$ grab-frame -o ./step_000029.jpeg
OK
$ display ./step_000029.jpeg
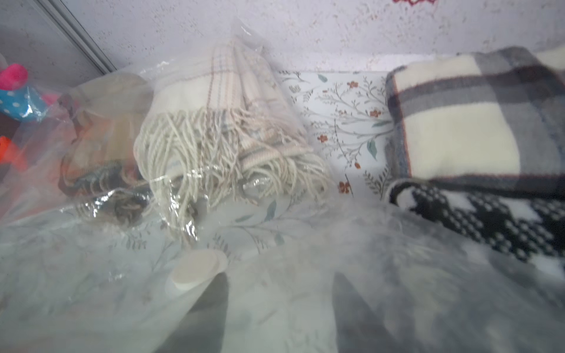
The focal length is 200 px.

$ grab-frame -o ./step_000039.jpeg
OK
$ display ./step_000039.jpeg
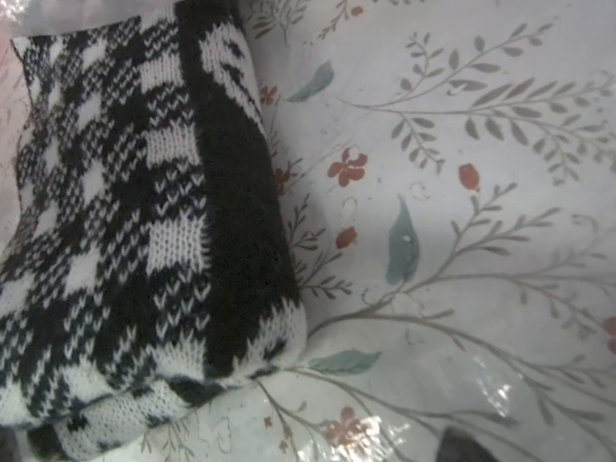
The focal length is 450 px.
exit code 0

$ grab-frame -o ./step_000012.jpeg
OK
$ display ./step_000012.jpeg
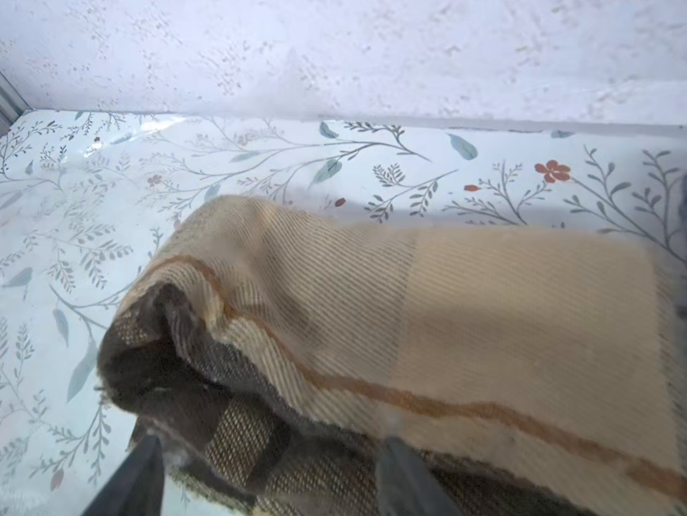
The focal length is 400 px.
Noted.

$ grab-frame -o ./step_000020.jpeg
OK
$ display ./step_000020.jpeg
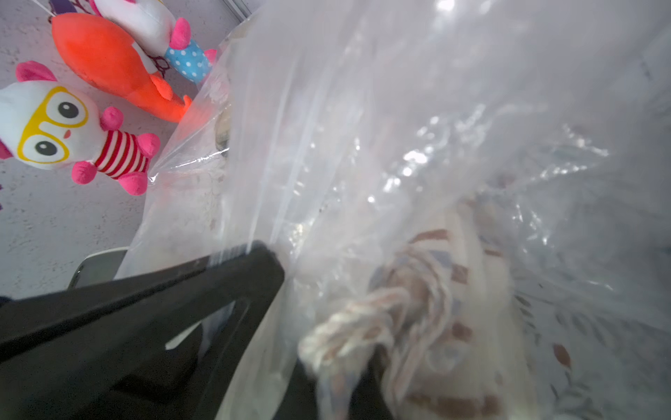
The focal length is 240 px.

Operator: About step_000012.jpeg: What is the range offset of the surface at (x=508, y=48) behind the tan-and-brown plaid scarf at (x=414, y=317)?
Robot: 122 mm
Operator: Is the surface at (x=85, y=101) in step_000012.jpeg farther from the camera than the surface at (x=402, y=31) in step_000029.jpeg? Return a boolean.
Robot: True
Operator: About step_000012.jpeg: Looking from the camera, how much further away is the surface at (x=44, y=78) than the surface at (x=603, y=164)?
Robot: 149 mm
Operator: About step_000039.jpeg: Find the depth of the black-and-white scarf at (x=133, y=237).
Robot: 158 mm
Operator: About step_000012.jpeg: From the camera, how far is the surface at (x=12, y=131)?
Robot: 489 mm
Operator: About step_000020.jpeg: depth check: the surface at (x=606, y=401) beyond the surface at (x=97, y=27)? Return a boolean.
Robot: False
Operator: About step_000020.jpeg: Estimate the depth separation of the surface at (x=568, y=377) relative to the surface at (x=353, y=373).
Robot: 57 mm
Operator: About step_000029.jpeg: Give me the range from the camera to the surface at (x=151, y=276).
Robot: 237 mm
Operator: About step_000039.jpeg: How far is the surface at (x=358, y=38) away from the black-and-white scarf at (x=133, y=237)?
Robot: 137 mm
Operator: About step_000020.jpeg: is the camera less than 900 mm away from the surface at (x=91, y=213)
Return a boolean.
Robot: True
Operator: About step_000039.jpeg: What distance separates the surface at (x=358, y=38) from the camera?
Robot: 217 mm
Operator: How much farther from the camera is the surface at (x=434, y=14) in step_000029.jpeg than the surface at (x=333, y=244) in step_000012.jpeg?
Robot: 86 mm
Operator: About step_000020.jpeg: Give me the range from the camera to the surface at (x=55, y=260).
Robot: 421 mm
